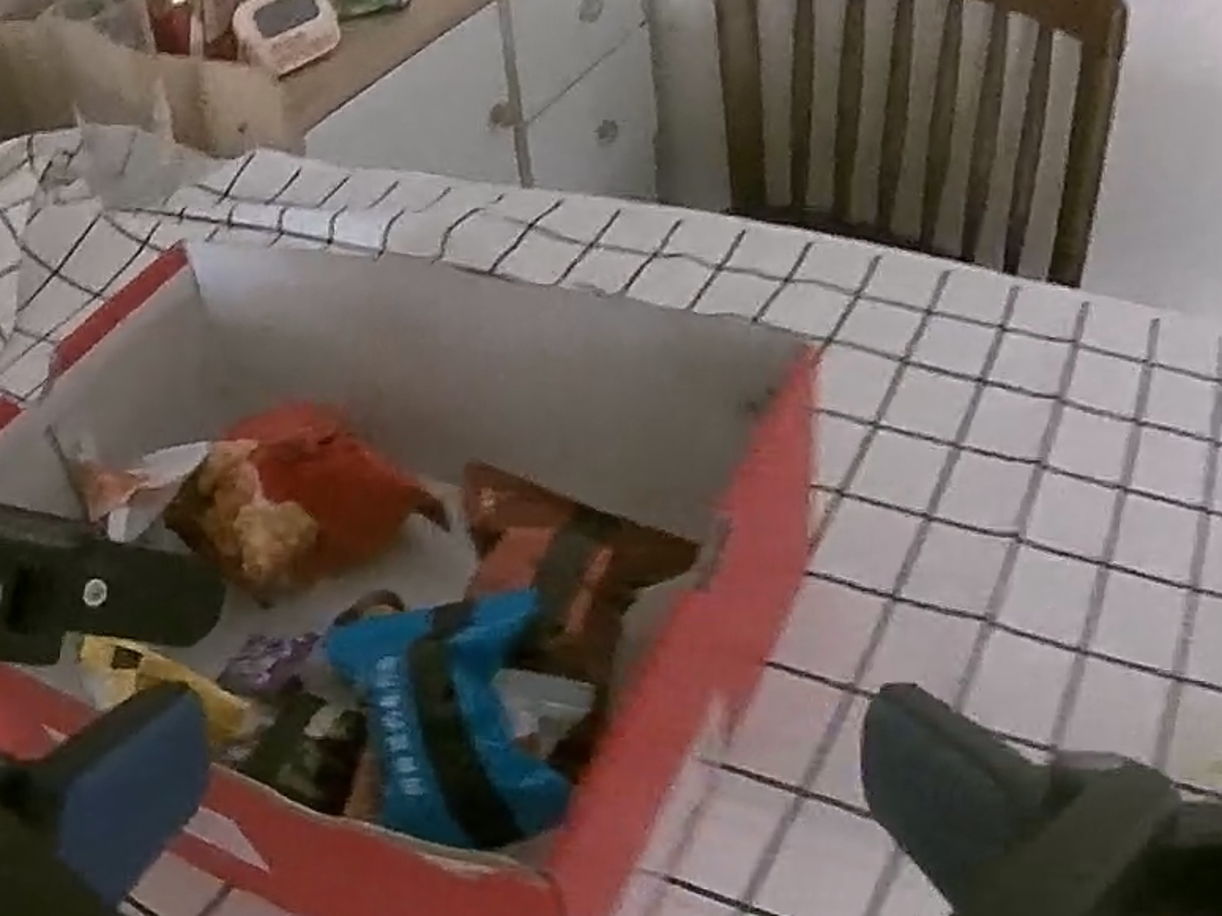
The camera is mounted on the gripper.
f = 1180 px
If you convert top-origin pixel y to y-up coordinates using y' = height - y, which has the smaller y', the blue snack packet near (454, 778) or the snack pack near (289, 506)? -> The blue snack packet
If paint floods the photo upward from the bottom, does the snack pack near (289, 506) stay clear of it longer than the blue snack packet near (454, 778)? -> Yes
